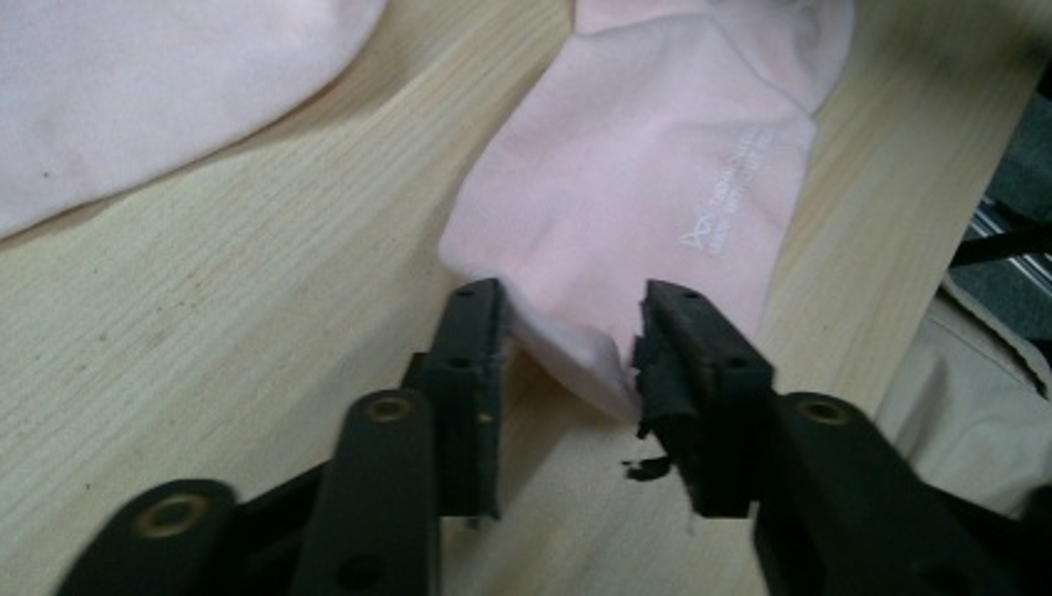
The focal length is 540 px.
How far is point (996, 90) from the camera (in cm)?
19.3
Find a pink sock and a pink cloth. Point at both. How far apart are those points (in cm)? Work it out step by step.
Pink sock: pixel (633, 182), depth: about 14.3 cm
Pink cloth: pixel (140, 80), depth: about 12.3 cm
Difference across the image: about 11.9 cm
Depth difference = 14.3 - 12.3 = 2.0 cm
Straight-line distance = sqrt(difference across the image^2 + depth difference^2) = sqrt(11.9^2 + 2.0^2) = 12.1 cm
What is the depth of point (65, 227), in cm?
11.3
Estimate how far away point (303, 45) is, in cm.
13.5
